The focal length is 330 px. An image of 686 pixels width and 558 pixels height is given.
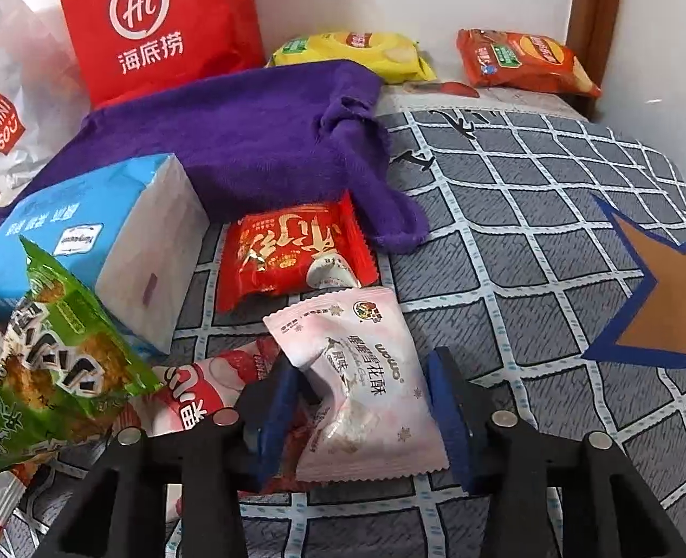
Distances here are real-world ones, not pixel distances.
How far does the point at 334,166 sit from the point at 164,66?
306 millimetres

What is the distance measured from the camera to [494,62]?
303 mm

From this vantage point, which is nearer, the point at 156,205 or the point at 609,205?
the point at 156,205

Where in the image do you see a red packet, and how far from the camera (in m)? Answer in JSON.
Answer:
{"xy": [293, 248], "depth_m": 0.140}

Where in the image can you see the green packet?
(60,355)

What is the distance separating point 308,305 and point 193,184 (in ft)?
0.332

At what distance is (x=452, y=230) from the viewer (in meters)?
0.158

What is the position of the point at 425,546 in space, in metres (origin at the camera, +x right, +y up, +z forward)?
(0.024, -0.084, 0.077)

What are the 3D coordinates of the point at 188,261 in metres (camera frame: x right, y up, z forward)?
(-0.080, 0.008, 0.159)

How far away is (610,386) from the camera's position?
9.9 cm

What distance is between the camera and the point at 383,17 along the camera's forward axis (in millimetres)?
342

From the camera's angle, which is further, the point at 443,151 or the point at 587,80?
the point at 587,80

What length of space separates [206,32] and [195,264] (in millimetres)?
277

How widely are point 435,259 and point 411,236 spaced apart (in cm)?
1.6

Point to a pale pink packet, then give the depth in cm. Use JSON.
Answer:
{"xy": [363, 387], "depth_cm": 9.6}

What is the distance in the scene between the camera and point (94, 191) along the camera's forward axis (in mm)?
122

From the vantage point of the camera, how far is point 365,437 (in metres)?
0.092

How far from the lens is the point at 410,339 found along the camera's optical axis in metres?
0.119

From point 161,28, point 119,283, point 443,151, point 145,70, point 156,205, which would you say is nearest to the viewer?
point 119,283

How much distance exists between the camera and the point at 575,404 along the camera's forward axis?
9.8 cm
